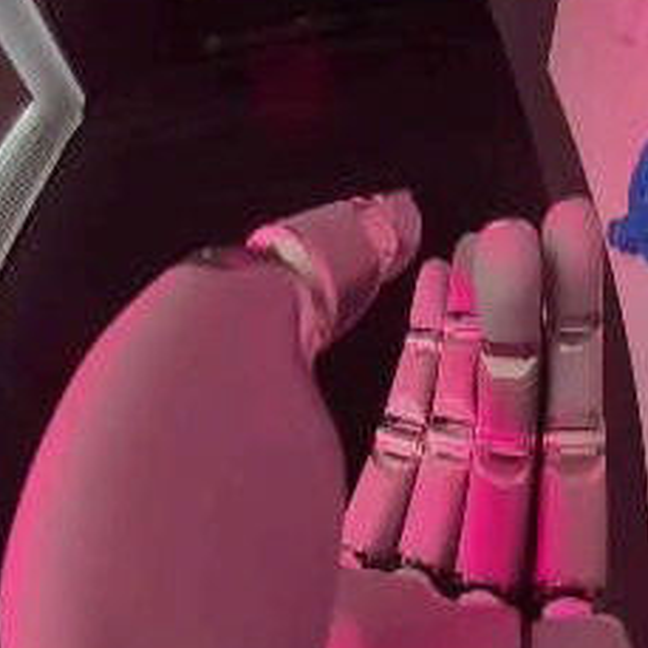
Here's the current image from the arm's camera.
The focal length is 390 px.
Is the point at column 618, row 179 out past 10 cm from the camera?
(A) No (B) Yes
B
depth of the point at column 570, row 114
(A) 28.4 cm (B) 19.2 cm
A
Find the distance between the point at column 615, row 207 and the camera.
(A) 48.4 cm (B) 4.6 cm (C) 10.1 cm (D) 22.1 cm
D
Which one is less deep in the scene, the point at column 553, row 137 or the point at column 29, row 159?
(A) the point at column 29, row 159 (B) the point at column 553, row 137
B
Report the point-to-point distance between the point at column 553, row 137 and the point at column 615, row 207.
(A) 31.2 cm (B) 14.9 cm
B
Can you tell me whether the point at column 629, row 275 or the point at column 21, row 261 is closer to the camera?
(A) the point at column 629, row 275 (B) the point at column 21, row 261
A
